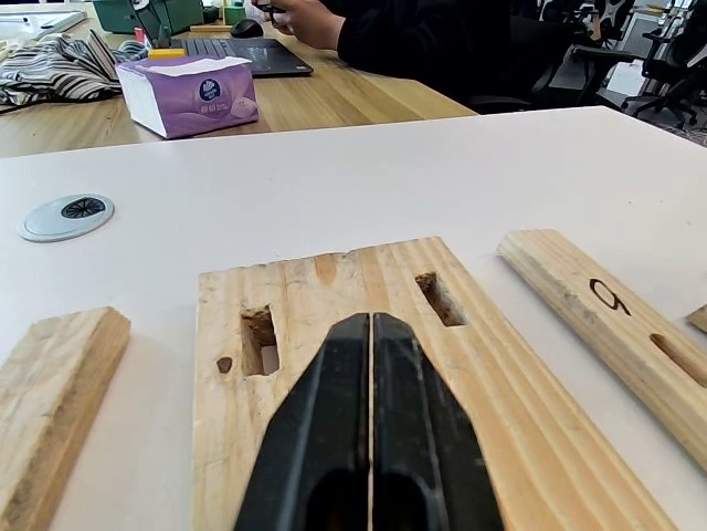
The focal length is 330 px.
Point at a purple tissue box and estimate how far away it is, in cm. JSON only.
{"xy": [182, 96], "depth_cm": 37.7}
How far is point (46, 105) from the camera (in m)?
0.453
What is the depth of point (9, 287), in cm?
19.4
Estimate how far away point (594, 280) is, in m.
0.192
